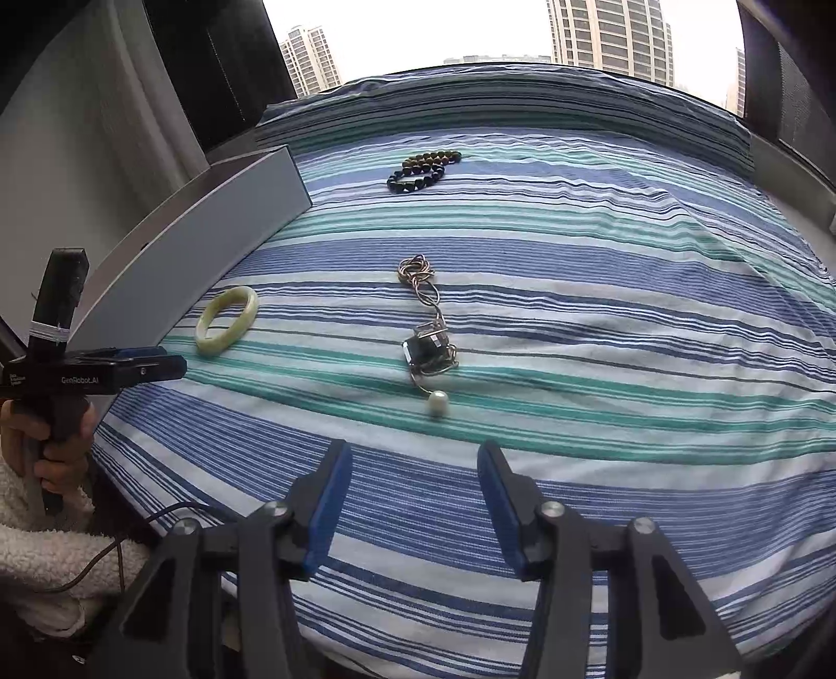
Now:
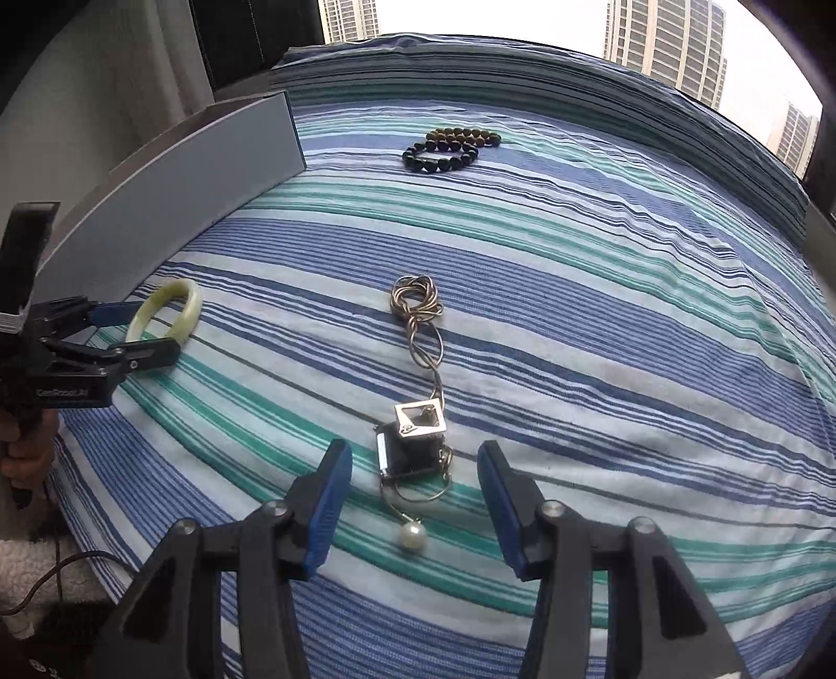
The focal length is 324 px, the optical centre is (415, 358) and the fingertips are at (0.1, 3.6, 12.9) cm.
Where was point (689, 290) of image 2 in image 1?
[625, 228]
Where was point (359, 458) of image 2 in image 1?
[394, 364]
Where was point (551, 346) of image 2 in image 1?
[513, 280]
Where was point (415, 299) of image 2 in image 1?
[415, 271]
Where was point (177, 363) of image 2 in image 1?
[240, 348]
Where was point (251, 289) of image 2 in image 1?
[293, 290]
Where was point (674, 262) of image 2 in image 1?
[610, 212]
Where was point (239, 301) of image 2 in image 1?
[286, 299]
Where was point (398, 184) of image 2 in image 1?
[388, 204]
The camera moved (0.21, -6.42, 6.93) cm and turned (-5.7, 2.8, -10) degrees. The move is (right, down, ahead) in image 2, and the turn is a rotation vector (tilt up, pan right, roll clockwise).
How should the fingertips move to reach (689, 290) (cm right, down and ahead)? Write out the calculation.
Match in image 1: (625, 228)
Lens distortion: too large to triangulate
Depth by eye ~ 17.9 cm
Right of the camera ~ 21.3 cm
Down from the camera ~ -5.2 cm
From the fingertips = (right, down, depth) - fingertips = (21.3, -5.2, 17.9) - (0.1, 3.6, 12.9) = (21.2, -8.8, 5.0) cm
Between the fingers? no
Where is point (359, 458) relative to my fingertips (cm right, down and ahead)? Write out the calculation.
Match in image 1: (394, 364)
Lens distortion: small
With the camera's turn undone = (394, 364) rotated by (5.7, -2.8, 10) degrees = (380, 327)
Disparity in y = 327 - 458 = -131 px
Pixels from centre = 327 - 358 = -31 px
Depth = (focal length * move down - pixels from centre * move ahead) / disparity = (324 * (-6.42) - (-31) * 6.93) / (-131) = (-2080.08 - (-214.83)) / (-131) = -1865.25 / (-131) = 14.2 cm
Right of the camera ~ -2.6 cm
Down from the camera ~ 4.6 cm
From the fingertips = (right, down, depth) - fingertips = (-2.6, 4.6, 14.2) - (0.1, 3.6, 12.9) = (-2.7, 1.0, 1.3) cm
Between the fingers? maybe
